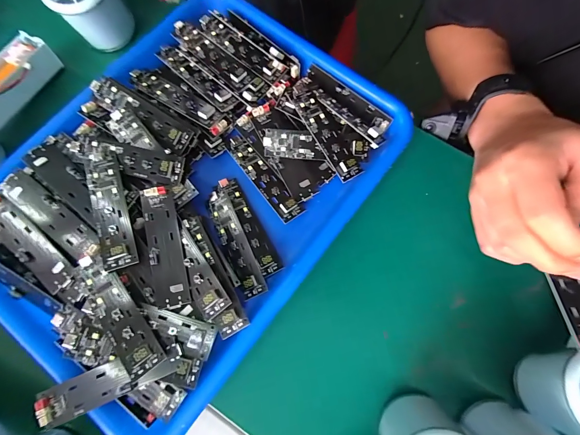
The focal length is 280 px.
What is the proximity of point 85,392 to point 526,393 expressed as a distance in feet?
0.991

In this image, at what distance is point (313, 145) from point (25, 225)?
9.13 inches

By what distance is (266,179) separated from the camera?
0.812 ft

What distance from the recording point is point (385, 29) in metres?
0.513

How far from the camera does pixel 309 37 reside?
46.1 cm

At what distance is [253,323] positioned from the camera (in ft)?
0.664

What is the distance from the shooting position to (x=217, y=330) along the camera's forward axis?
205 millimetres

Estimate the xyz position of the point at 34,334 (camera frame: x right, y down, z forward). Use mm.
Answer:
(-183, 84, 203)

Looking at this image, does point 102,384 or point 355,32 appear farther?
point 355,32

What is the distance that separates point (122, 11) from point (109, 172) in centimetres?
16.8

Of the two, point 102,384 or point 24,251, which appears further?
point 24,251

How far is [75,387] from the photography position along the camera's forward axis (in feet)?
0.607

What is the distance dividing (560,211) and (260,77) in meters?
0.241

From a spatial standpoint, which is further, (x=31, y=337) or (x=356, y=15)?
(x=356, y=15)

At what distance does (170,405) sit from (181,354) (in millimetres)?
36

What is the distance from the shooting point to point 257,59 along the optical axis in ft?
0.869

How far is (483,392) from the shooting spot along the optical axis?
0.709 ft

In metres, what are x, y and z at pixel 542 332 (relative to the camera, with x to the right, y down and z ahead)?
(0.204, 0.093, 0.229)

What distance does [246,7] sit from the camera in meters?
0.271

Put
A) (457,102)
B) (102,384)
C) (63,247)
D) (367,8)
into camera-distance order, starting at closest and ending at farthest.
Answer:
(102,384) → (63,247) → (457,102) → (367,8)

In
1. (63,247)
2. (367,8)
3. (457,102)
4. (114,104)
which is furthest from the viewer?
(367,8)

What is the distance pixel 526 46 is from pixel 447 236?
0.617 feet

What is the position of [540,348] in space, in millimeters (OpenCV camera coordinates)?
(198, 104, 225)
